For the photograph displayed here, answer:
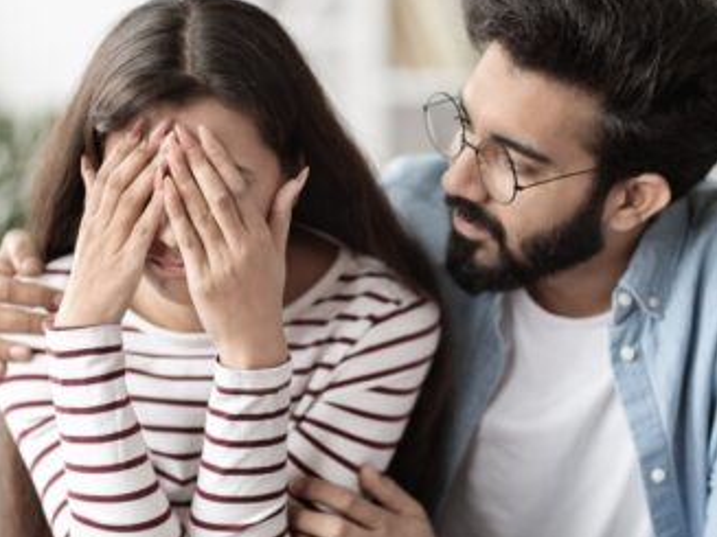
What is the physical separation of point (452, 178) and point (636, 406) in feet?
0.95

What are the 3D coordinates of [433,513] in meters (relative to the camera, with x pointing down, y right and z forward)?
(0.26, 0.08, 1.81)

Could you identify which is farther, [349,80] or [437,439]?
[349,80]

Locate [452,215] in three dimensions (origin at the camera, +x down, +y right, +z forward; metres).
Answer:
(-0.05, 0.10, 1.78)

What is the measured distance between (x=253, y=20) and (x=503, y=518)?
0.57m

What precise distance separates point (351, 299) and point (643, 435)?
1.06ft

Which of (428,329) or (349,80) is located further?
(349,80)

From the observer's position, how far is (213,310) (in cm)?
157

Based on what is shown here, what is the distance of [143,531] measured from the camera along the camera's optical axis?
156 cm

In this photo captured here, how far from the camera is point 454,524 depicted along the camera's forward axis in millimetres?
1827

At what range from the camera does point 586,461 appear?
5.80 ft

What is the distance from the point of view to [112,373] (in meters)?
1.58

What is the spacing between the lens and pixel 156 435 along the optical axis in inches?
66.9

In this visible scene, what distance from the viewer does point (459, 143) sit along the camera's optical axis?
1.74 meters

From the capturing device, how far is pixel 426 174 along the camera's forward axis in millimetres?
1958

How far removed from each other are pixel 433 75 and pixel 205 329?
2733 millimetres

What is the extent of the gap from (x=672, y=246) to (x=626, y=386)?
15cm

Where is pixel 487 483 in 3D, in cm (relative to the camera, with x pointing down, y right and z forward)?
(22, 13, 179)

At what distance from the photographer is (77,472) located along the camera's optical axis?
1.58 metres

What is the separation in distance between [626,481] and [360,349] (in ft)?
0.99

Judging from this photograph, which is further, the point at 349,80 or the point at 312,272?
the point at 349,80
